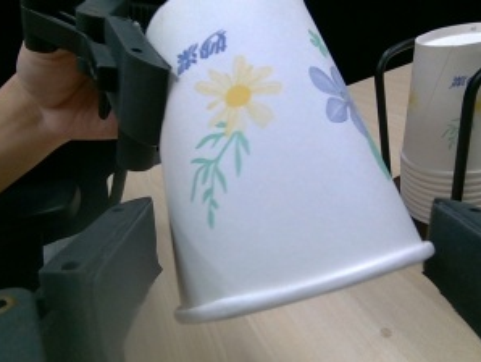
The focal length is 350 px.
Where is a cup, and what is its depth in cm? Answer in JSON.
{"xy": [291, 222], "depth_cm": 7.5}
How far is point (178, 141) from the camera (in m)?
0.09
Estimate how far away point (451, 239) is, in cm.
8.3
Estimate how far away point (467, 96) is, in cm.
19.0
